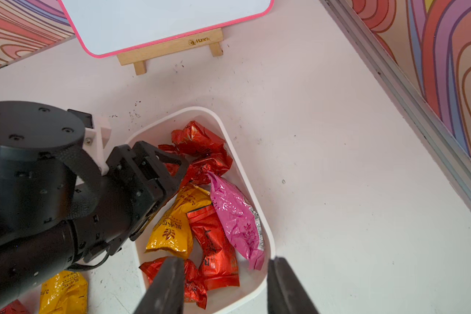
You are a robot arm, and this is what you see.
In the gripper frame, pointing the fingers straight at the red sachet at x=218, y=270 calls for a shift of 2.0 centimeters left and 20.9 centimeters down.
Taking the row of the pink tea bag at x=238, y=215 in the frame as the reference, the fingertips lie below it.
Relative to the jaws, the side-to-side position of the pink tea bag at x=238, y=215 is 0.6 centimeters right.
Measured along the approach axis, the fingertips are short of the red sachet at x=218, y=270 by 15.2 centimeters.
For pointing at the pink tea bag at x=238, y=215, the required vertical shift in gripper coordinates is down.
